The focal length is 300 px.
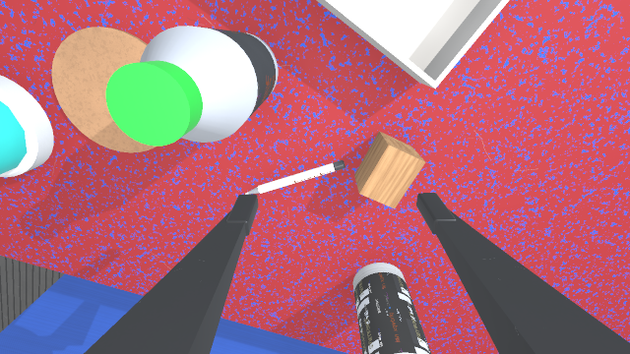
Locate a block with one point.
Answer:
(388, 170)

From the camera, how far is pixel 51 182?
11.44 inches

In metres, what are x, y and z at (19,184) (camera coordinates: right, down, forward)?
(-0.289, 0.007, 0.292)

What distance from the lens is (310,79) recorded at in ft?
0.813

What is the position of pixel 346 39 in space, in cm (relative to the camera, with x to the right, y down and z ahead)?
(2.4, -10.8, 23.5)

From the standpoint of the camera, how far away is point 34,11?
230 mm

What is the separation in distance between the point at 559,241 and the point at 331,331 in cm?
27.3

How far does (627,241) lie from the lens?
1.019 ft

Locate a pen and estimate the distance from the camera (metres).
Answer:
[298,177], 0.277 metres

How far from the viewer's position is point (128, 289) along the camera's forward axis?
0.347 m

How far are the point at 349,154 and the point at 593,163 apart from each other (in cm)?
22.4

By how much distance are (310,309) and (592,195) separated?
1.030 ft

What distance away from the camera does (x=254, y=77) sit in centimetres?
15.7

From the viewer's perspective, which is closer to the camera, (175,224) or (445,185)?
(445,185)

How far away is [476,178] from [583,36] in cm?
13.3

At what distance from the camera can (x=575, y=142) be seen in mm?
267

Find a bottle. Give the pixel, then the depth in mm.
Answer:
(178,100), 108 mm

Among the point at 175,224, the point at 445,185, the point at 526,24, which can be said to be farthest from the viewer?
the point at 175,224

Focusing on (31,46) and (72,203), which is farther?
(72,203)

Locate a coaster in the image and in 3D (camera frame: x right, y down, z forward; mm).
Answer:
(89, 80), at (-186, -80, 247)

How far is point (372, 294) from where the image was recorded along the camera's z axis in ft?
0.952
